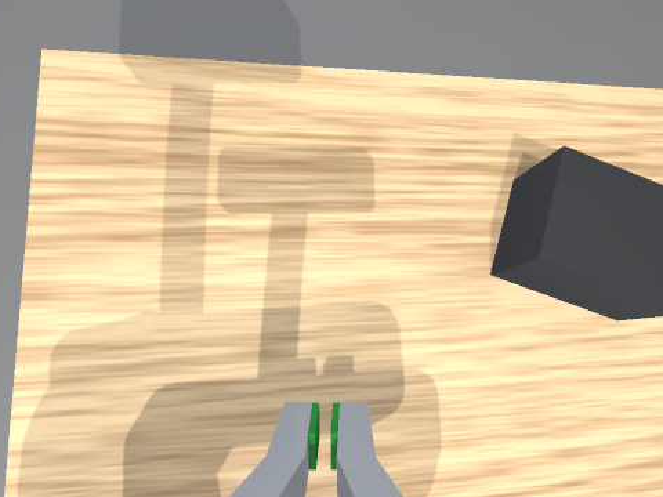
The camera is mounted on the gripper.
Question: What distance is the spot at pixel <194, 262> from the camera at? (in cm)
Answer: ~22.3 cm

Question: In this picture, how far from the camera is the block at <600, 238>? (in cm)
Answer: ~20.4 cm

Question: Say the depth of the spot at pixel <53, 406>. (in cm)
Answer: ~20.4 cm

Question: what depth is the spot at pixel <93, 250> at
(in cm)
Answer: ~21.8 cm

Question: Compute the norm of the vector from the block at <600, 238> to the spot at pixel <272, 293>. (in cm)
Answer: ~13.7 cm

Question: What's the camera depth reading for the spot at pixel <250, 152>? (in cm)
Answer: ~23.6 cm

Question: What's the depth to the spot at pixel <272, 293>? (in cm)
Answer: ~22.5 cm

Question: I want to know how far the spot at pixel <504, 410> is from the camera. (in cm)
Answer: ~22.9 cm

